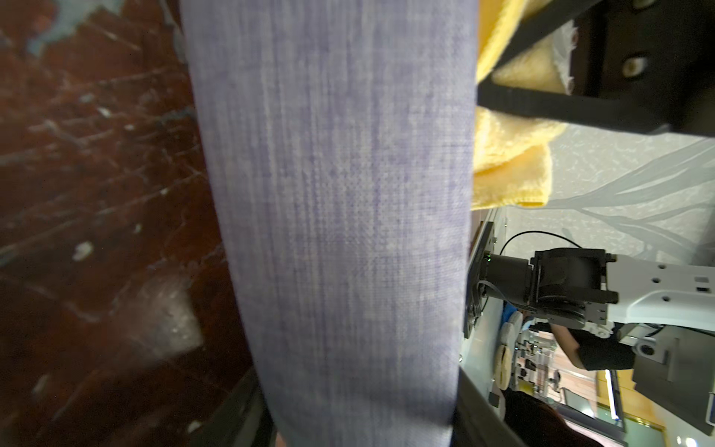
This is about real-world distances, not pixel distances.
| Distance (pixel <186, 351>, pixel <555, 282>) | 399 mm |
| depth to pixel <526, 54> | 111 mm |
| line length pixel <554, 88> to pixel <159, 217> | 160 mm |
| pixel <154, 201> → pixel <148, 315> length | 28 mm |
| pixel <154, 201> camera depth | 65 mm |
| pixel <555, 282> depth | 325 mm |
